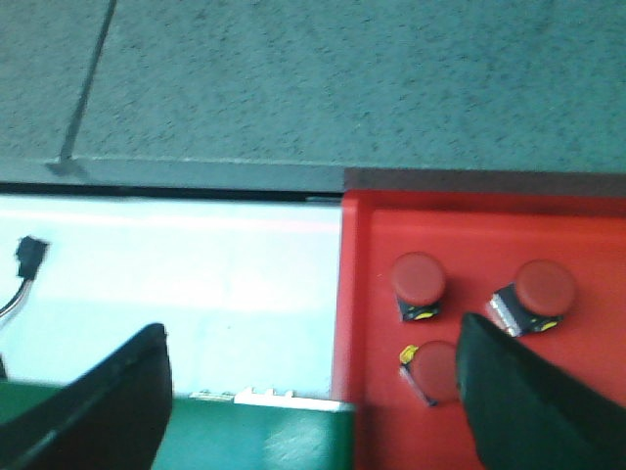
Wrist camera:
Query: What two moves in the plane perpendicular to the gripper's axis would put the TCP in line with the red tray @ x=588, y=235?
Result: 22.3 cm right / 7.4 cm down
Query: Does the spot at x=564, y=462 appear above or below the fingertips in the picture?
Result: below
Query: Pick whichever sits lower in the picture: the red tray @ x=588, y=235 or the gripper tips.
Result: the gripper tips
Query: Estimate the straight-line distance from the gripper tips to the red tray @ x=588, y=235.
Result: 35.1 cm
